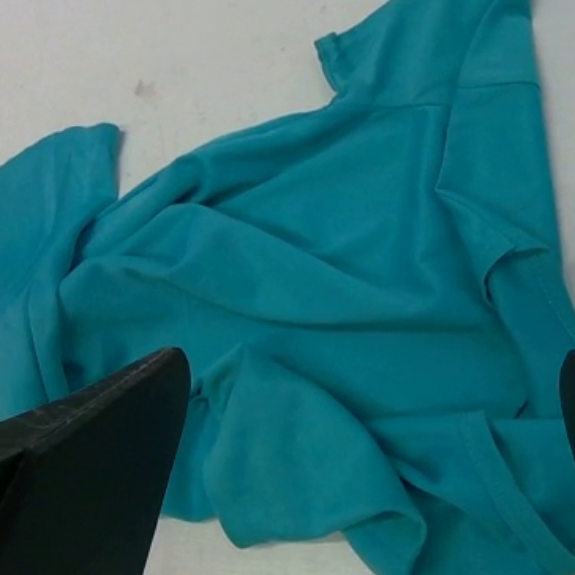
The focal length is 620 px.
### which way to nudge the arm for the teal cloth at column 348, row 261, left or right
left

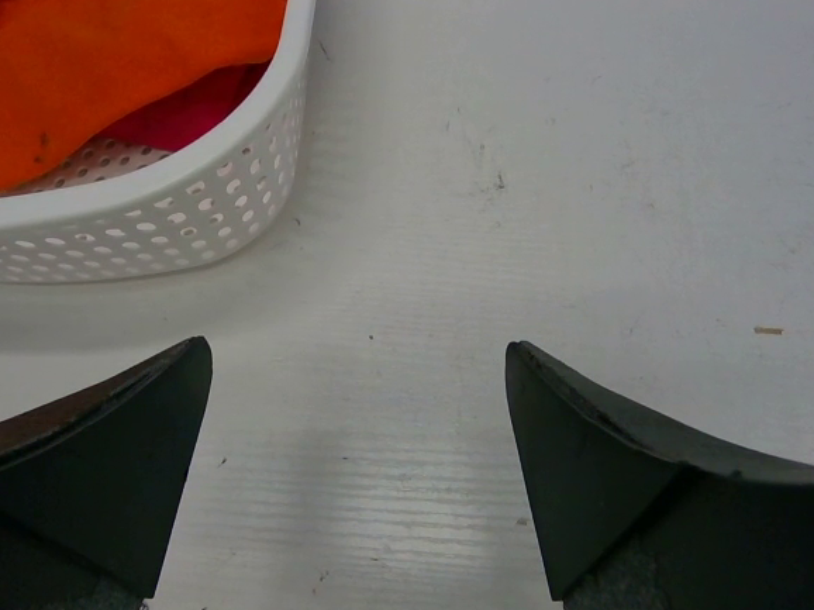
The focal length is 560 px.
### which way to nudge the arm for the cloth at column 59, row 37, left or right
left

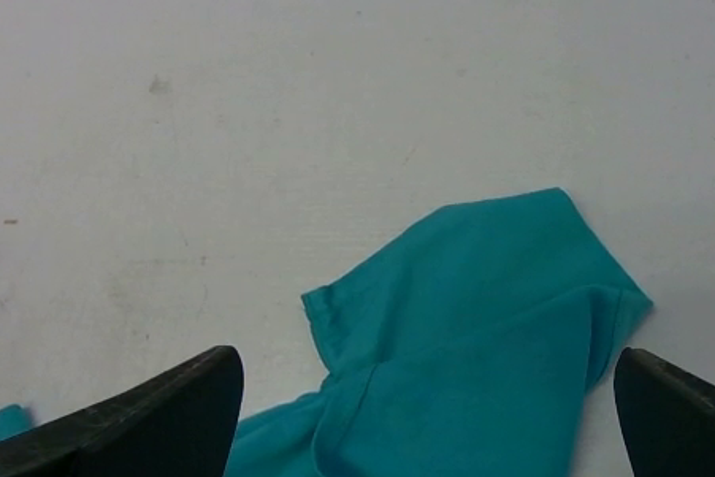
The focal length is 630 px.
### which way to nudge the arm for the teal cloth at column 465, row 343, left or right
right

